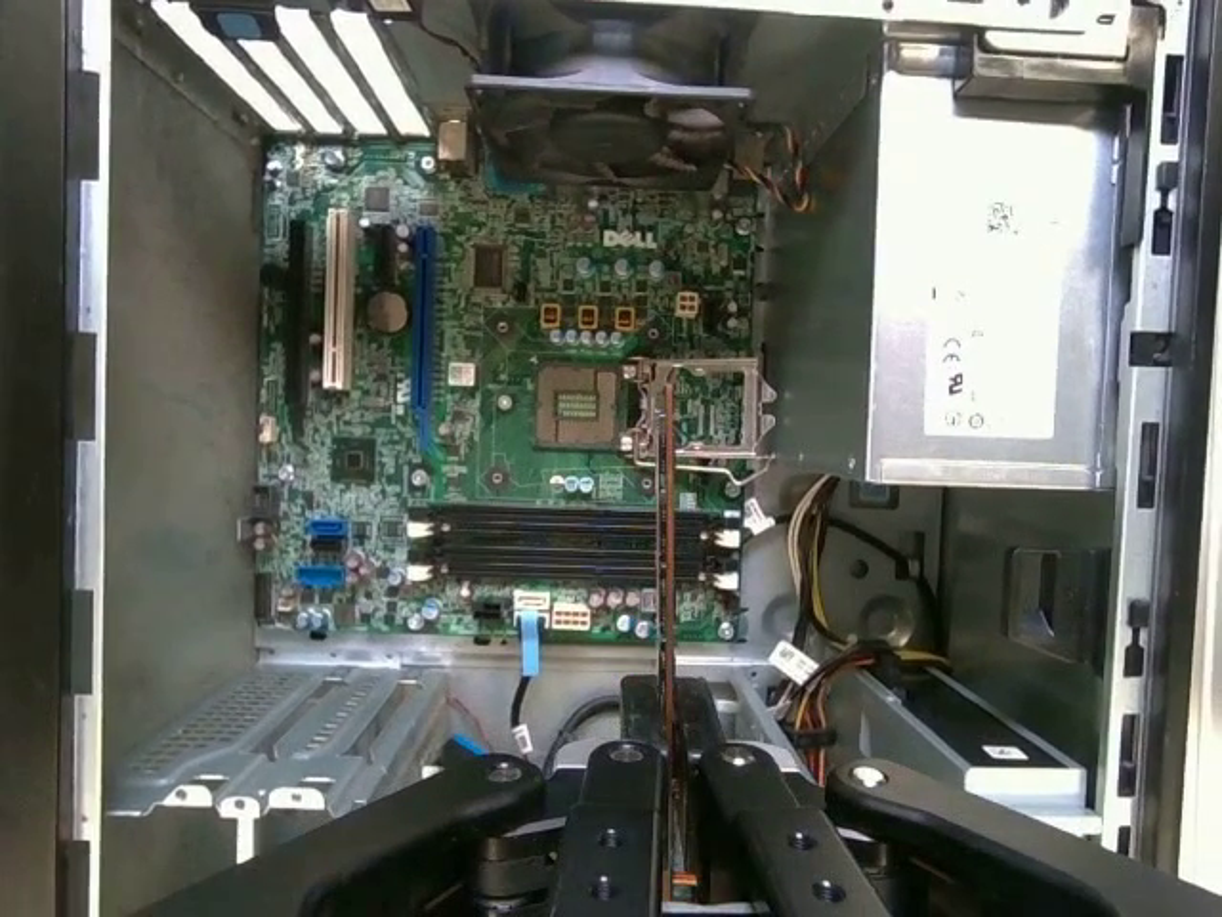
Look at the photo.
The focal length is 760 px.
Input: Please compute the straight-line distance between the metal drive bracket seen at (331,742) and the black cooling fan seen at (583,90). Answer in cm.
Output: 25 cm
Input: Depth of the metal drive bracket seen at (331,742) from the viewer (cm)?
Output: 29 cm
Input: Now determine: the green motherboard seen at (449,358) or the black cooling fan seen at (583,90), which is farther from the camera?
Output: the green motherboard
